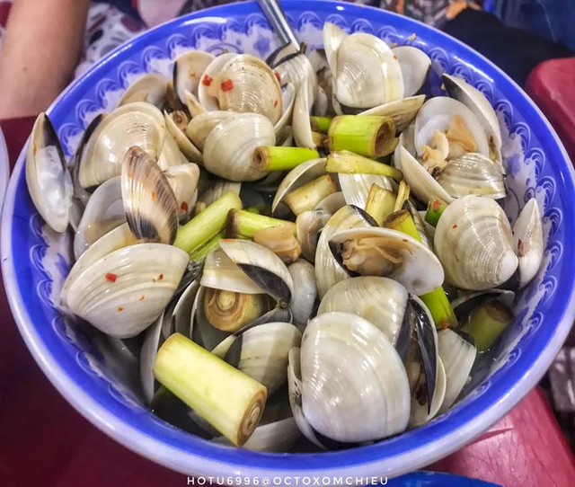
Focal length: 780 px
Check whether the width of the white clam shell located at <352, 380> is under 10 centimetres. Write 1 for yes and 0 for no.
1

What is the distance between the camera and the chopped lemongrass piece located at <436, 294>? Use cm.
33.3

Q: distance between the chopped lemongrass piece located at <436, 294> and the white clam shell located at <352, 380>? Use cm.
6.5

